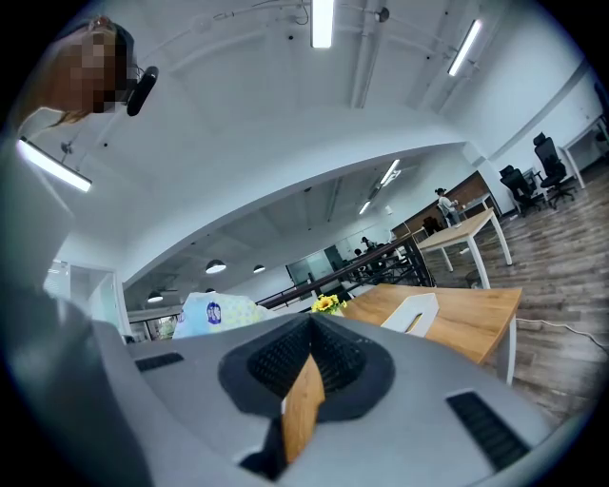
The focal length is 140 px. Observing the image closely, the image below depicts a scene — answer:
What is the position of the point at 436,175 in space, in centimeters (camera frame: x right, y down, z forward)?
(414.6, -219.7, 353.0)

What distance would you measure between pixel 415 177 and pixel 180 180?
6763mm

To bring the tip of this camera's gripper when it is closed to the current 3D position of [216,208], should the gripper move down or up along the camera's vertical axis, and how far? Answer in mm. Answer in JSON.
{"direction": "up", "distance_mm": 493}

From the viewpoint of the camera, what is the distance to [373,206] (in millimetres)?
6606

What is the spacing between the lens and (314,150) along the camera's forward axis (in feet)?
5.996

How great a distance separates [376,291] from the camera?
96.8 cm

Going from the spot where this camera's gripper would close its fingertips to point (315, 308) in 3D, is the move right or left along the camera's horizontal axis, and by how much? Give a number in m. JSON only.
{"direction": "right", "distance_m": 0.045}

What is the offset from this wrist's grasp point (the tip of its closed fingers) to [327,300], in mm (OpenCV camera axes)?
(114, 269, 669)

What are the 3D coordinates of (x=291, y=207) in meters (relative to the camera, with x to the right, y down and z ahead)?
(-0.606, -1.239, 4.988)

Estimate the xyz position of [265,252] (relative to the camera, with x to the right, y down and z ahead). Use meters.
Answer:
(-1.949, 0.442, 6.399)

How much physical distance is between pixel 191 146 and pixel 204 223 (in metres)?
1.615

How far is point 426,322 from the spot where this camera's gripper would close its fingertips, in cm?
47.5

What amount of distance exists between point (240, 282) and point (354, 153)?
256.74 inches

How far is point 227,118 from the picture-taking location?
174.2 centimetres

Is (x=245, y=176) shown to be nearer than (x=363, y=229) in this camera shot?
Yes

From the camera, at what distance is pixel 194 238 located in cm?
167.9

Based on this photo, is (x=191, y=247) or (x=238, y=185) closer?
(x=238, y=185)

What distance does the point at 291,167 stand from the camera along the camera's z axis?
1755 millimetres

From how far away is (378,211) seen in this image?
6598mm

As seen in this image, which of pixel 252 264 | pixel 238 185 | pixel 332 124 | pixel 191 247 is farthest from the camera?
pixel 252 264

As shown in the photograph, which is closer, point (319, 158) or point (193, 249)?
point (319, 158)

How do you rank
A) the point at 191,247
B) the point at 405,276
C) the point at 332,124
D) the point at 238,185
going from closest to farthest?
the point at 405,276 → the point at 238,185 → the point at 332,124 → the point at 191,247

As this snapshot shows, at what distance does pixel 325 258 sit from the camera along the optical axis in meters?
6.520

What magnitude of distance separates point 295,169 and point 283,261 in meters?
4.982

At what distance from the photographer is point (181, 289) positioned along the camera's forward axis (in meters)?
4.399

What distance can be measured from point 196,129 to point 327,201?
4.650 m

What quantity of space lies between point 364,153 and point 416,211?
481.0cm
